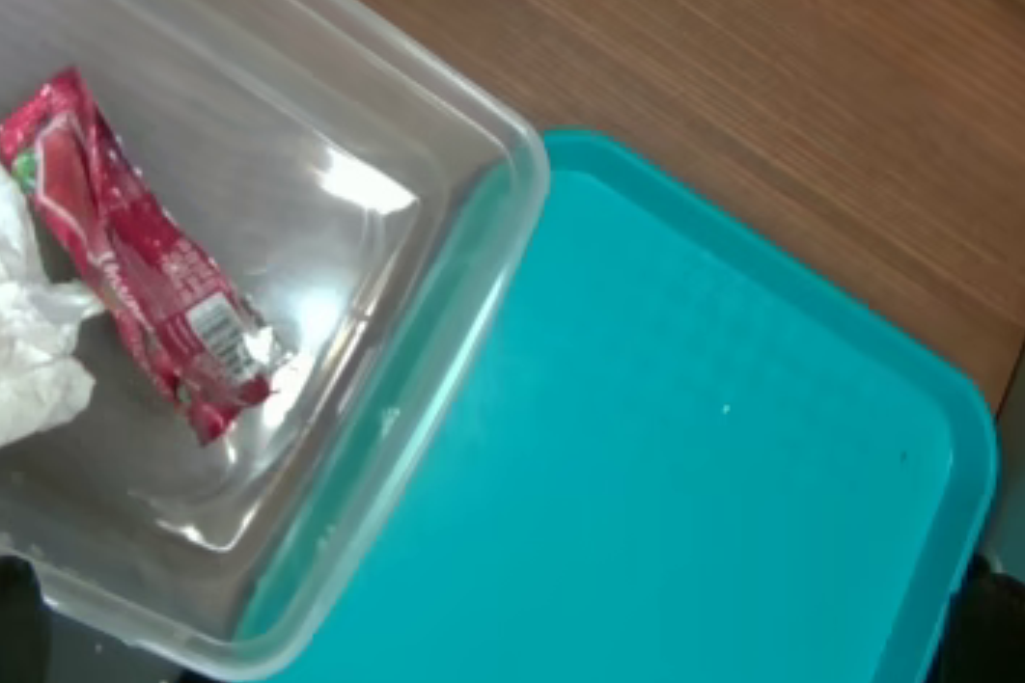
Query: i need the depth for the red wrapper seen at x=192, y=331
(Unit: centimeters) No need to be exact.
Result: Approximately 32 cm
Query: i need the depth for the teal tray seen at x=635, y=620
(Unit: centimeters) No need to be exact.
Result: Approximately 41 cm
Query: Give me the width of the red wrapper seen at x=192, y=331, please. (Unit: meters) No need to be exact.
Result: Approximately 0.03 m
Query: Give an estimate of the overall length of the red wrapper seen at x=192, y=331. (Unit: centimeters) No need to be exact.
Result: Approximately 13 cm
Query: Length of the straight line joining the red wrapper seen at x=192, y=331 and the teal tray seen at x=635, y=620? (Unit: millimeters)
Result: Approximately 226 mm
